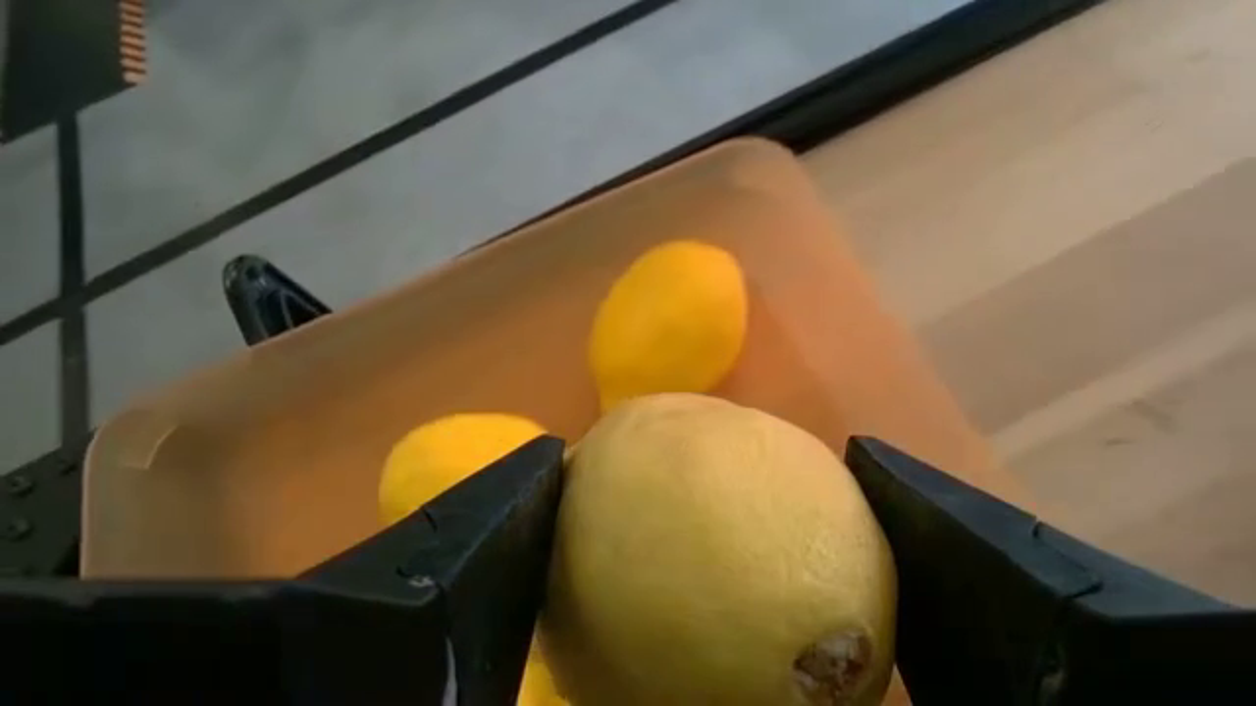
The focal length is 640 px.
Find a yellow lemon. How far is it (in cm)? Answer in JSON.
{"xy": [670, 322], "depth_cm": 21.3}
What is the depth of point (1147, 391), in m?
0.219
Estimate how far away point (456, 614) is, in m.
0.064
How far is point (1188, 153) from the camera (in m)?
0.254
